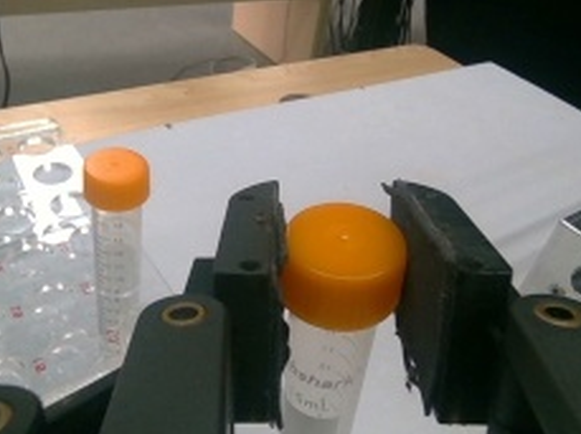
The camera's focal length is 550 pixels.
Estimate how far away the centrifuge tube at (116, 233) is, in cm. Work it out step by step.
Actual span ≈ 6.8 cm
Opposite edges: (116, 148), (116, 356)
Span in the image = 356 − 148 = 208 px
Depth = focal length × actual span / span in the image = 550 × 6.8 / 208 = 18.0 cm
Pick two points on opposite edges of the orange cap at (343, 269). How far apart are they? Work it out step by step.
Actual span ≈ 2.3 cm
Opposite edges: (343, 204), (343, 328)
Span in the image = 328 − 204 = 124 px
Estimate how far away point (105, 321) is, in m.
0.19
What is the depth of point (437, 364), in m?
0.08
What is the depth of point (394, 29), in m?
1.54
